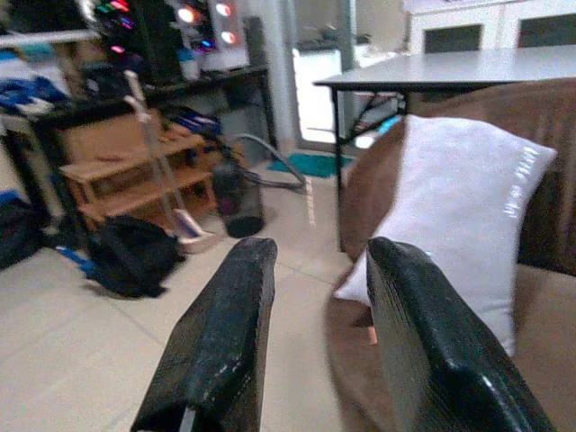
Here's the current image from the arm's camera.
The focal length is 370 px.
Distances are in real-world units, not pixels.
* **est. distance the spot at (x=353, y=240) to the spot at (x=523, y=393):** 76.8 cm
* **extra camera distance the spot at (x=517, y=27) compared to the spot at (x=353, y=240):** 56.6 cm
* **the spot at (x=523, y=393) compared to the spot at (x=484, y=224), nearer:** the spot at (x=523, y=393)
